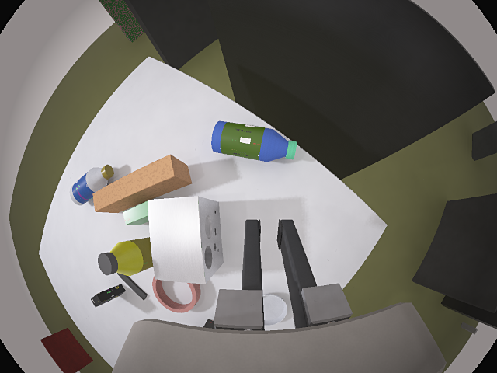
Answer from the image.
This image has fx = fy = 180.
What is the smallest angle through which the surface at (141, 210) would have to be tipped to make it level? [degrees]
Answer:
0
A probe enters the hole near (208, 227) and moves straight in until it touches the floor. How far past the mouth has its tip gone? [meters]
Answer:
0.003
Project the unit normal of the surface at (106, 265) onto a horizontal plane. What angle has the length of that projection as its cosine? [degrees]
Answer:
89
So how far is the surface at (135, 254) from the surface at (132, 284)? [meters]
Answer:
0.166
